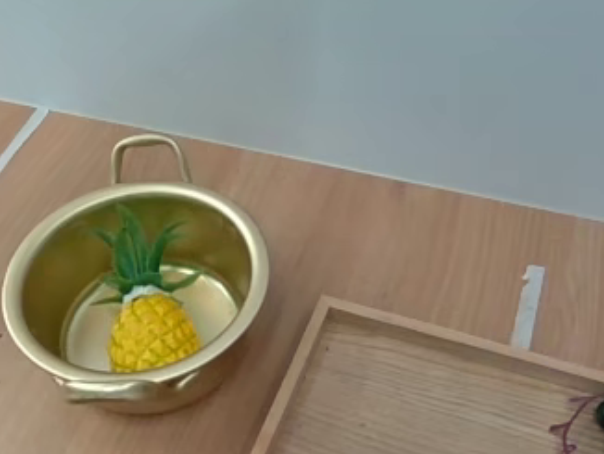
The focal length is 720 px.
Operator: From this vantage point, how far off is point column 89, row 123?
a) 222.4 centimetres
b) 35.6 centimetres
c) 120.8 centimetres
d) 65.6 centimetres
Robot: d
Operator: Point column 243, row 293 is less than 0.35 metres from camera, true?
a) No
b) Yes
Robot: a
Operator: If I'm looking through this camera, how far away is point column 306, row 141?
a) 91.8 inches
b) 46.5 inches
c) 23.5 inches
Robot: c
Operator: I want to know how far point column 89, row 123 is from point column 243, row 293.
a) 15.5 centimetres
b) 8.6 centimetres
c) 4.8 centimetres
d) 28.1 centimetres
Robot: d
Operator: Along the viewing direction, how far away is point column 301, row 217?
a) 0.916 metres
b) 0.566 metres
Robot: b
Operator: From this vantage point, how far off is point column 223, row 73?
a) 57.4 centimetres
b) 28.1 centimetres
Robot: a
